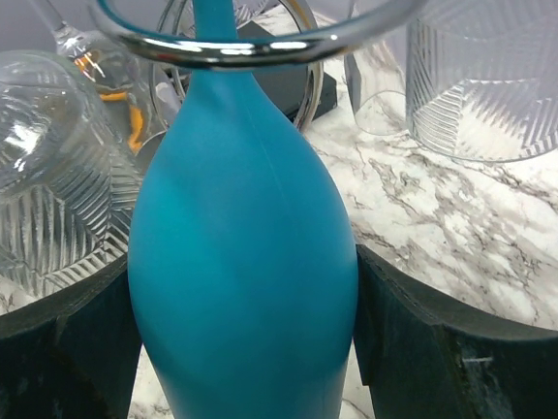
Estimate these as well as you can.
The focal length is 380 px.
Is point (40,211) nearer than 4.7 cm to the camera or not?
no
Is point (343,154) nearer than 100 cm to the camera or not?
yes
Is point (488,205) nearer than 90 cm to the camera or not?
yes
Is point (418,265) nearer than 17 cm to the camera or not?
no
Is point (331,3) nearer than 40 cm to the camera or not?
no
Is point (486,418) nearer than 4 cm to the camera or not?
no
